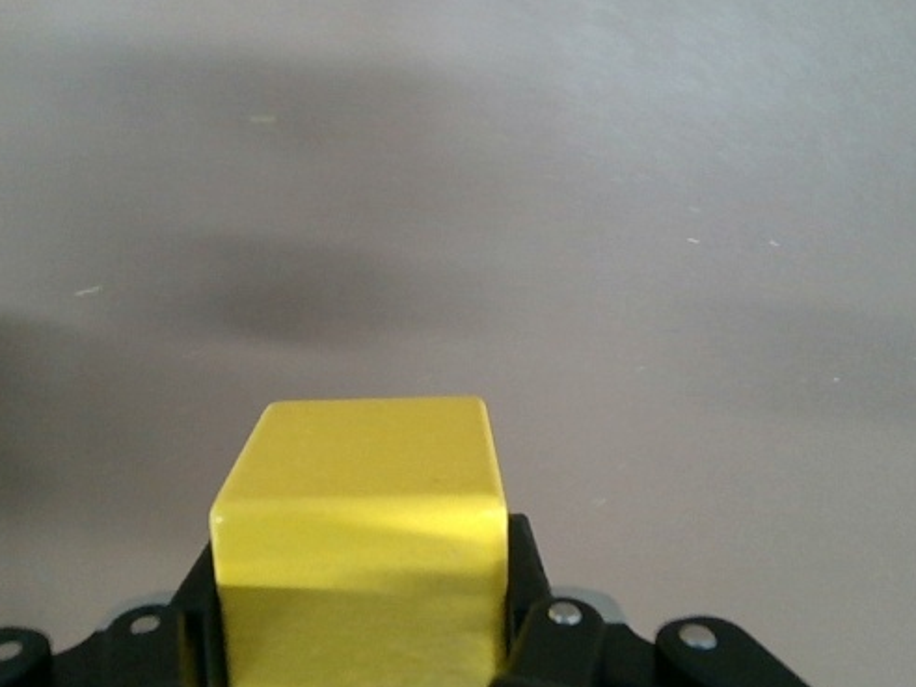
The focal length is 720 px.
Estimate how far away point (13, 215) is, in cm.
36.4
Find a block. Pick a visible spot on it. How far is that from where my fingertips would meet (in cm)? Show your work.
Where the fingertips would meet: pixel (374, 548), depth ≈ 16.4 cm
Block: pixel (362, 514), depth ≈ 11.7 cm
Forward = object depth − fingertip depth = 11.7 − 16.4 = -4.7 cm
Right of the fingertips ≈ 0.1 cm
Down from the fingertips ≈ -2.3 cm
Distance = √(forward² + right² + down²) = √((-4.7)² + 0.1² + (-2.3)²) = 5.2 cm
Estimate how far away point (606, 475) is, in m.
0.373
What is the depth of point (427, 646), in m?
0.121
